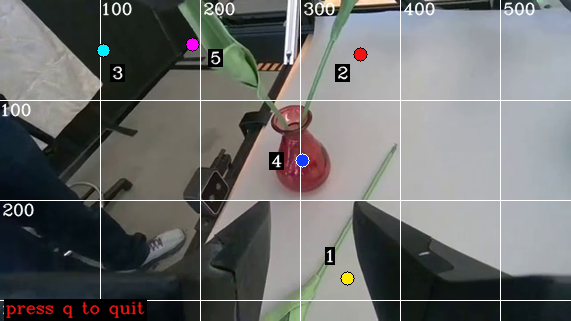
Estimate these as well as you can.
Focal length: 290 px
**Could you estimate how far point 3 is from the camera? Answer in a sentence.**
It's roughly 187.1cm from the lens.

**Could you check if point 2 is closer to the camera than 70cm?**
Yes.

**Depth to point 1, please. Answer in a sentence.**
It's about 29.0cm away.

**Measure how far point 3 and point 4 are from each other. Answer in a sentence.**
My estimate is 209.6cm.

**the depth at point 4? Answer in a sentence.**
The camera is 33.3cm from point 4.

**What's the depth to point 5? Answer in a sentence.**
Its depth is about 257.3cm.

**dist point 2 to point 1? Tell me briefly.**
Around 38.7cm.

